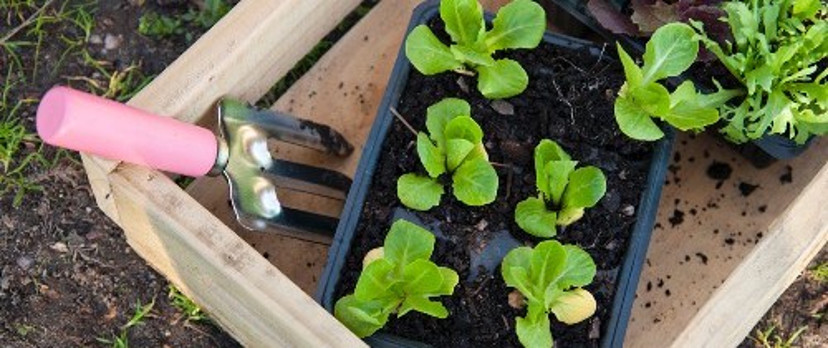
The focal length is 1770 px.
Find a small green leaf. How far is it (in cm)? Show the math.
Location: (669, 52)
Opposite edges: (641, 83), (691, 29)
Size in pixels = √((691 - 641)² + (83 - 29)²) = 74 px
True size ≈ 5.1 cm
Distance = focal length · true size / size in pixels = 1770 · 5.1 / 74 = 122.0 cm
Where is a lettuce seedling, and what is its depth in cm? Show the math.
Location: (658, 96)
Opposite edges: (649, 140), (683, 24)
Size in pixels = √((683 - 649)² + (140 - 24)²) = 121 px
True size ≈ 8.3 cm
Distance = focal length · true size / size in pixels = 1770 · 8.3 / 121 = 121.4 cm
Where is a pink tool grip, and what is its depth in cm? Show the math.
Location: (125, 133)
Opposite edges: (38, 110), (216, 156)
Size in pixels = √((216 - 38)² + (156 - 110)²) = 184 px
True size ≈ 11.7 cm
Distance = focal length · true size / size in pixels = 1770 · 11.7 / 184 = 112.5 cm
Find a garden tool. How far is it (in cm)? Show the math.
Location: (209, 153)
Opposite edges: (40, 106), (345, 189)
Size in pixels = √((345 - 40)² + (189 - 106)²) = 316 px
True size ≈ 21.8 cm
Distance = focal length · true size / size in pixels = 1770 · 21.8 / 316 = 122.1 cm
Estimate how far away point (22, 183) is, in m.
1.461
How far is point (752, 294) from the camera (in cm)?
120.4
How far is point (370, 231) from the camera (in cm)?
124.1
